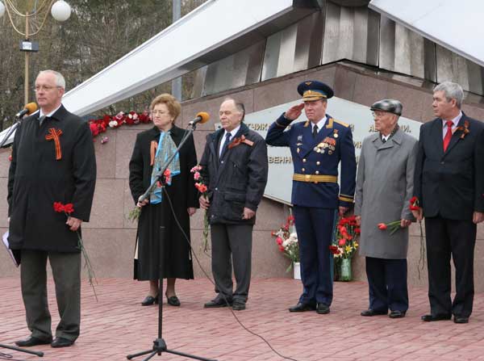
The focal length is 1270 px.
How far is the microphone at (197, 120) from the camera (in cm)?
855.2
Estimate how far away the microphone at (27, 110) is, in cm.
905.8
